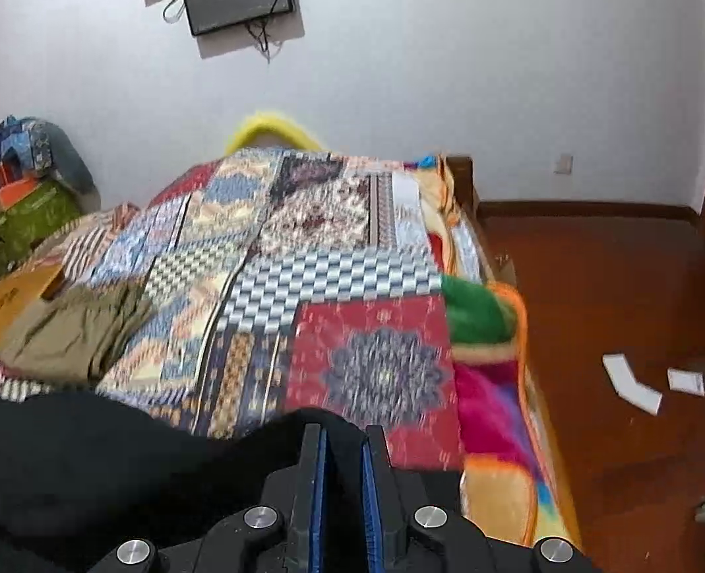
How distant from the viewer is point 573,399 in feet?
2.994

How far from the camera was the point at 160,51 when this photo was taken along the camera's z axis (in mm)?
1330

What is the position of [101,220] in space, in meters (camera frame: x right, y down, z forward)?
(-0.786, -0.232, 1.113)

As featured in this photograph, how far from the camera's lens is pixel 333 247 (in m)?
0.550

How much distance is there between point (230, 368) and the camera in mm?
389

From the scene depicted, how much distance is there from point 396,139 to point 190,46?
35.97 inches

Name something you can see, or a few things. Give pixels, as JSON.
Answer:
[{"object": "pants", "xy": [40, 464]}]

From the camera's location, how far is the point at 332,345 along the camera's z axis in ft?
1.350

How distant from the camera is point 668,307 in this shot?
3.689 feet

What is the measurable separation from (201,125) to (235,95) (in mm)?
193

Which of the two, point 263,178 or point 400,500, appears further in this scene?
point 263,178

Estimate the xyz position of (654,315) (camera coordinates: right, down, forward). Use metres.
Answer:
(1.021, 0.058, 1.104)

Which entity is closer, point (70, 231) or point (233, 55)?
point (70, 231)

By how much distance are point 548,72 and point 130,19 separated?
5.493 feet

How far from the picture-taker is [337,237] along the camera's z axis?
0.575 metres

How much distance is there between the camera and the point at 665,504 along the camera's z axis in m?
0.620

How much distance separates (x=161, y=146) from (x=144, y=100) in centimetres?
23.0

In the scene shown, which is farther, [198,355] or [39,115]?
[39,115]
